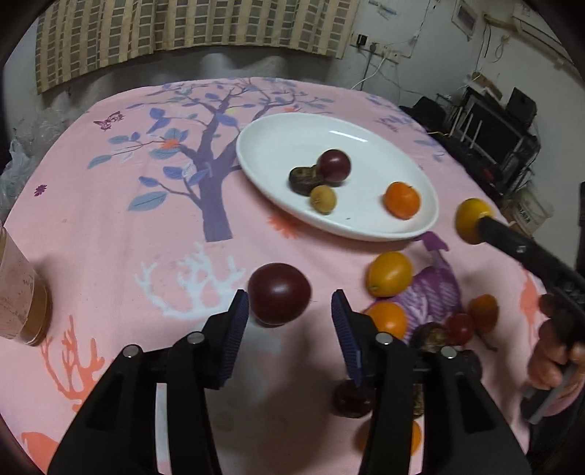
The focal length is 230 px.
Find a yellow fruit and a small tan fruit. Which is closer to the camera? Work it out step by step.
Yellow fruit: pixel (388, 277), depth ≈ 15.9 cm
Small tan fruit: pixel (324, 200), depth ≈ 20.1 cm
Comparison: 15.9 < 20.1
Answer: yellow fruit
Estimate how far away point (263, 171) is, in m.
0.233
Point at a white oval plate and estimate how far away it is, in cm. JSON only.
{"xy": [275, 144], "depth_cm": 27.6}
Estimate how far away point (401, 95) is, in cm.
102.4
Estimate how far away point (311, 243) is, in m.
0.196
